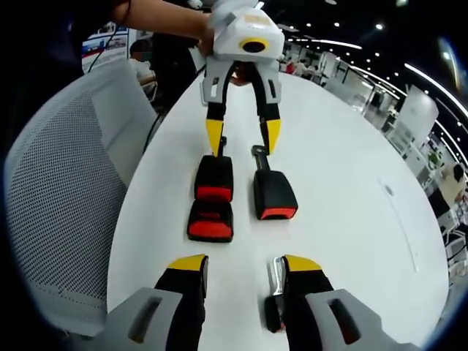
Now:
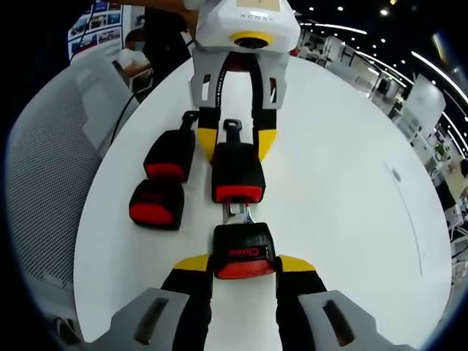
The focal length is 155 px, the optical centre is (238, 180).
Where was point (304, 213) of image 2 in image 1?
[321, 223]
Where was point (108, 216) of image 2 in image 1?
[153, 233]
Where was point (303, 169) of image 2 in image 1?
[317, 189]
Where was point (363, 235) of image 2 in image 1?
[364, 238]
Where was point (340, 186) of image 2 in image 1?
[345, 202]
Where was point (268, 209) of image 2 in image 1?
[296, 222]
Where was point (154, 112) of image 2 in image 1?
[181, 132]
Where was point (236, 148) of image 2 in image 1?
[271, 174]
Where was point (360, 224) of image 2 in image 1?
[362, 230]
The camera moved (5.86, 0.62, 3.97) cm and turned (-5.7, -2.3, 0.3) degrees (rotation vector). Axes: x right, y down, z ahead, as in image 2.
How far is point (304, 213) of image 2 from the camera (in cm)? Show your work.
In image 1: (321, 223)
Lens distortion: too large to triangulate
Estimated depth: about 16.8 cm
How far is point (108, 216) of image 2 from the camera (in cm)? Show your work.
In image 1: (153, 233)
Lens distortion: too large to triangulate
Estimated depth: about 13.6 cm
